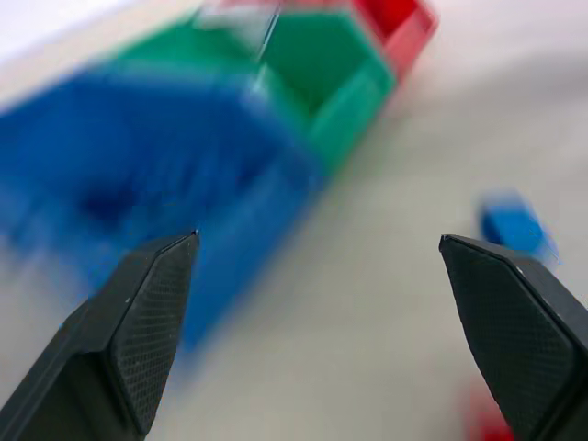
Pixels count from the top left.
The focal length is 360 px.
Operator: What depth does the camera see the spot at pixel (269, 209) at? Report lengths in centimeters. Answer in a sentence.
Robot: The spot at pixel (269, 209) has a depth from the camera of 17.0 cm.
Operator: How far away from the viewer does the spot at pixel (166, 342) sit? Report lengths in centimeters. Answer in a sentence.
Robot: The distance between the lens and the spot at pixel (166, 342) is 7.5 cm.
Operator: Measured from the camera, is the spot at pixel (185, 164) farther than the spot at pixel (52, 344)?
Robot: yes
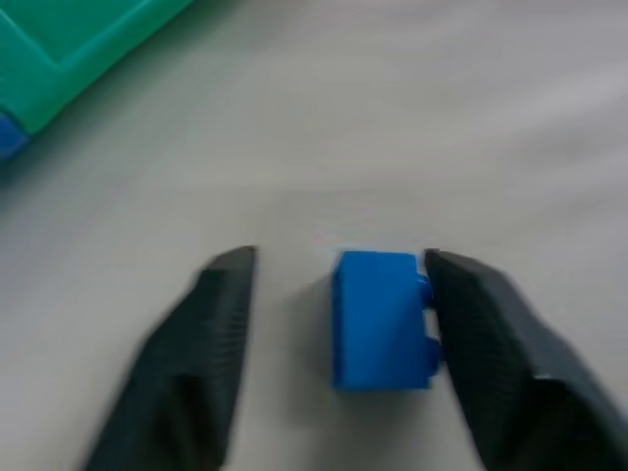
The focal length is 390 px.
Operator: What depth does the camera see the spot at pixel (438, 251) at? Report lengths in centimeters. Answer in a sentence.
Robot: The spot at pixel (438, 251) has a depth from the camera of 10.2 cm.
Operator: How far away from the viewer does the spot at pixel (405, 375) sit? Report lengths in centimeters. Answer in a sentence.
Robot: The distance between the lens and the spot at pixel (405, 375) is 8.6 cm.
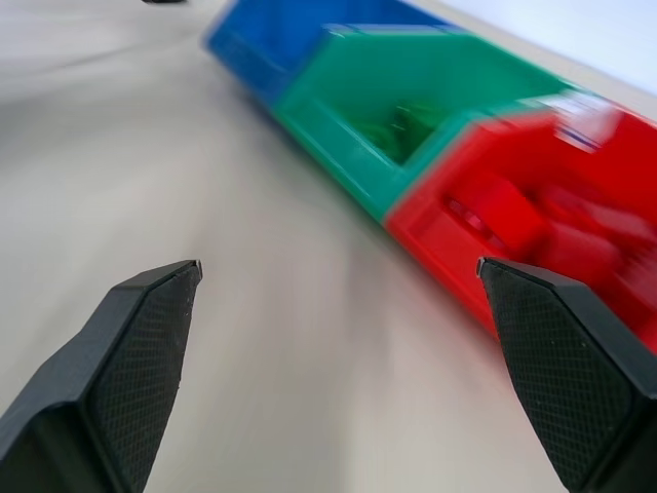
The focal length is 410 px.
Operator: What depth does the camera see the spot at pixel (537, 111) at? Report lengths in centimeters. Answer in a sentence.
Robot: The spot at pixel (537, 111) has a depth from the camera of 23.0 cm.
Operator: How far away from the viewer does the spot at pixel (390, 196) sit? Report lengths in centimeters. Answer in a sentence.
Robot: The distance between the lens and the spot at pixel (390, 196) is 22.3 cm.
